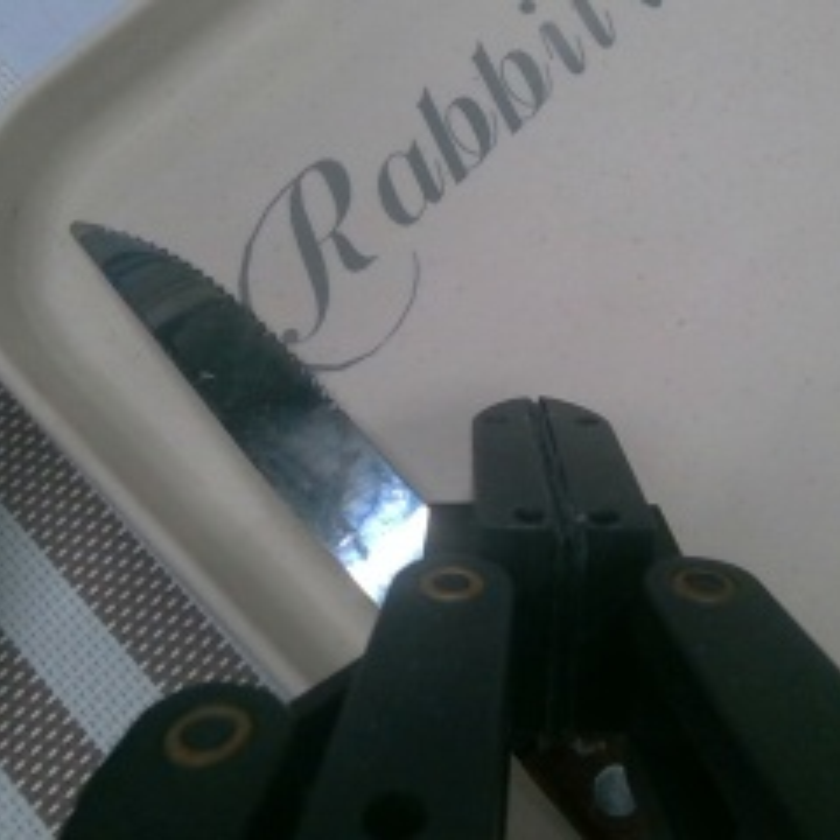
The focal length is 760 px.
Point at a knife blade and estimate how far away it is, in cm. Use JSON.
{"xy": [348, 498], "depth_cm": 11.4}
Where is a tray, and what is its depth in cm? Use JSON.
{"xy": [796, 229], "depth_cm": 12.6}
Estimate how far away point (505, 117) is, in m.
0.13
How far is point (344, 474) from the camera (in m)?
0.12
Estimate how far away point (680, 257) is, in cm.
12.4
